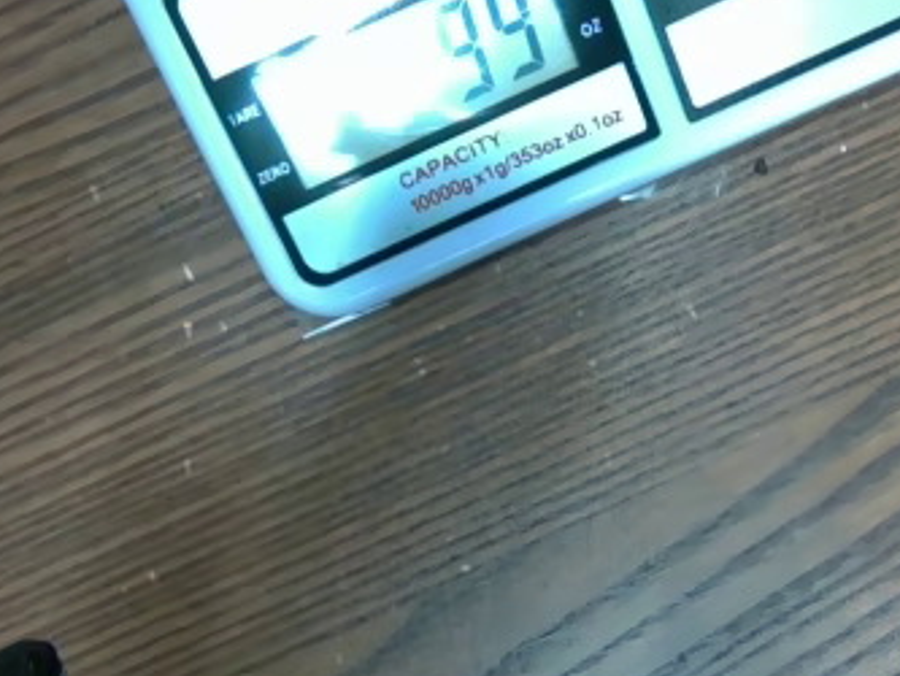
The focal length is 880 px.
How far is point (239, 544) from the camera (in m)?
0.18
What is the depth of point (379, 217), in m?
0.15
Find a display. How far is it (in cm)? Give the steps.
Position in the image: (366, 87)
Edges: (275, 130), (554, 6)
Apparent size = √((554 − 275)² + (130 − 6)²) = 305 px
True size ≈ 5.2 cm
Distance from the camera = focal length × true size / apparent size = 880 × 5.2 / 305 = 15.0 cm
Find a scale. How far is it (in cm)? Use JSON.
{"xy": [455, 60], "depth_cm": 14.9}
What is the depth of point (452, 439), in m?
0.18
